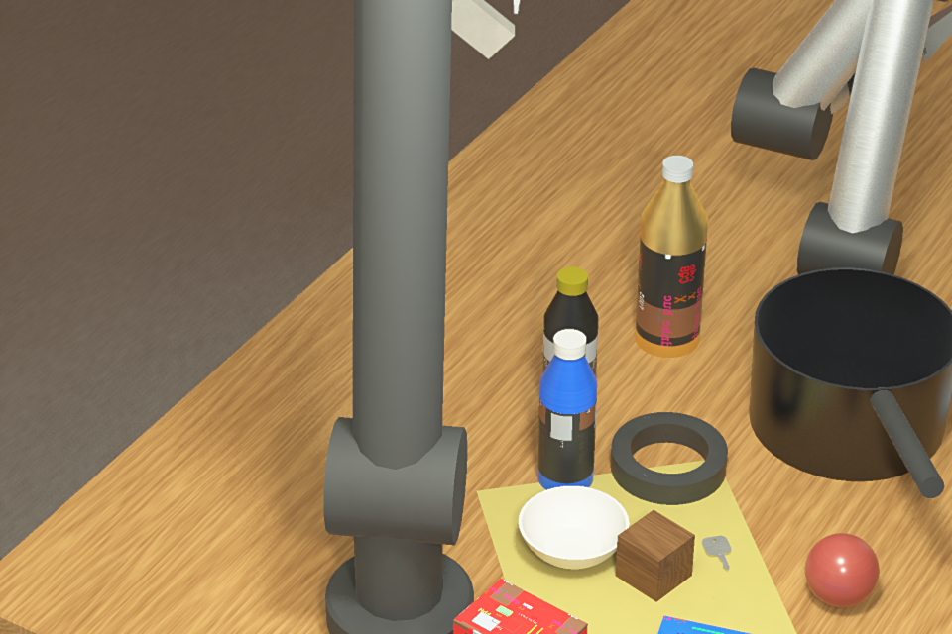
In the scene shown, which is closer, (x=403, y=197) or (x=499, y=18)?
(x=403, y=197)

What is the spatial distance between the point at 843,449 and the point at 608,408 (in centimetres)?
24.9

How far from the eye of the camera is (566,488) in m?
2.190

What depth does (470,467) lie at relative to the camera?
7.442 ft

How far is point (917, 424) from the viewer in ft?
7.304

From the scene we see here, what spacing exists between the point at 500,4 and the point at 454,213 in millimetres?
2324

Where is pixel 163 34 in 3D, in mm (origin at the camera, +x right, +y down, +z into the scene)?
(-643, -581, 4782)

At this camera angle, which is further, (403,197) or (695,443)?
(695,443)

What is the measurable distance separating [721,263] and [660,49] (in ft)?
1.545

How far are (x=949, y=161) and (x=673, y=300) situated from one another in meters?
0.521

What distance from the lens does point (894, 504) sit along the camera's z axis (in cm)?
222.4

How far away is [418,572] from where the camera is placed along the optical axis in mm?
2017

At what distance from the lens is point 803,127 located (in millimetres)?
2417

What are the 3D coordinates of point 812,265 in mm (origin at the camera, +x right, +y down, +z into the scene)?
(346, -52, 2391)

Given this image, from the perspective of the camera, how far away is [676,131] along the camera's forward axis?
9.085ft

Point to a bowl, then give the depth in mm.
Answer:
[572, 526], 2191 mm

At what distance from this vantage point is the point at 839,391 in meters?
2.188

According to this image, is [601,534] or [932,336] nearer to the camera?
[601,534]
